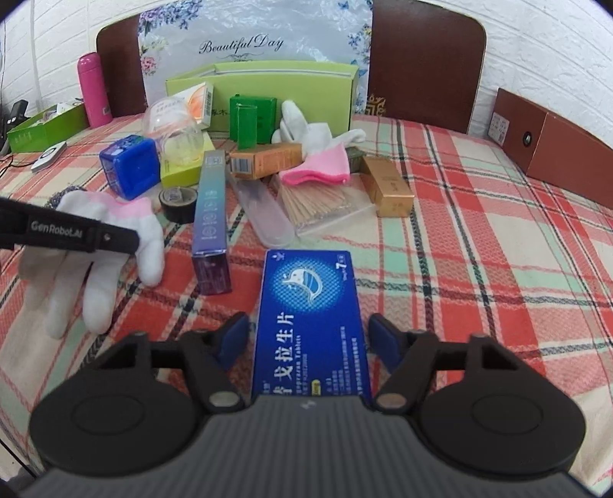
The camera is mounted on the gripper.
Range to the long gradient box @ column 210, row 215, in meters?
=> Roughly 0.181 meters.
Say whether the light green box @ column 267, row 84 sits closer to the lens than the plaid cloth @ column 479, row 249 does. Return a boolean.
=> False
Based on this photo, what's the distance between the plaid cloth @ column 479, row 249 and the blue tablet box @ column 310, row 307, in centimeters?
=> Roughly 17.7 centimeters.
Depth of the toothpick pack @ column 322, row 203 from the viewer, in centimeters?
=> Roughly 24.0 centimeters.
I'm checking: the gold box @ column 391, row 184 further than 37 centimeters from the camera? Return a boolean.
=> False
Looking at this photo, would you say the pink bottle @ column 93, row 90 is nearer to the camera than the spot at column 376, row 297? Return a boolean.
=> False
